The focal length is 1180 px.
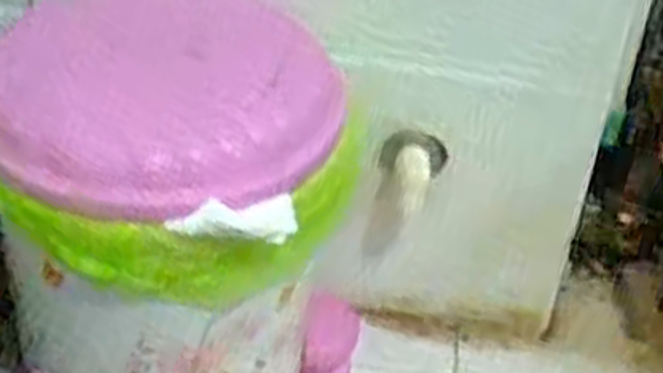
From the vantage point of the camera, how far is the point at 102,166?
70.3cm

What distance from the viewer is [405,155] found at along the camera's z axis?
3.191 ft

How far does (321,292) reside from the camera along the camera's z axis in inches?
39.44

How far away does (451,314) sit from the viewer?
41.72 inches

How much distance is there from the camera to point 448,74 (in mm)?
919

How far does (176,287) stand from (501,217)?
371 mm

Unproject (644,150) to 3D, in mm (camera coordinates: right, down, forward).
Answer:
(284, -33, 1066)

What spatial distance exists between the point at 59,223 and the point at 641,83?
0.55m

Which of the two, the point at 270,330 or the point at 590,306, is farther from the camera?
the point at 590,306

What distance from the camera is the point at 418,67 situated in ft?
2.99

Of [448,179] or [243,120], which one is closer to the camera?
[243,120]

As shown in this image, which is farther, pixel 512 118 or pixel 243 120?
pixel 512 118

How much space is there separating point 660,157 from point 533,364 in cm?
22.0

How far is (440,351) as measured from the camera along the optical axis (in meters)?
1.03

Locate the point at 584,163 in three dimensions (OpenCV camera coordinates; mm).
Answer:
(211, -19, 982)

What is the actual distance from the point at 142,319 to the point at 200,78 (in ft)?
0.54

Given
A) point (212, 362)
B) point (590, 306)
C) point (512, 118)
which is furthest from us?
point (590, 306)

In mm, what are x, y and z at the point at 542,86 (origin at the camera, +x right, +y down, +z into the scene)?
(165, -78, 922)

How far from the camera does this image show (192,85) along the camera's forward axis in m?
0.73

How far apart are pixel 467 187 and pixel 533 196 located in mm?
60

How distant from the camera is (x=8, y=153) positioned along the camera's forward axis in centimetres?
71.4

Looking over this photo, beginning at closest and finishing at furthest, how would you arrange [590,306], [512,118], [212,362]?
[212,362] → [512,118] → [590,306]

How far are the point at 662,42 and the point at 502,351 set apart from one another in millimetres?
301
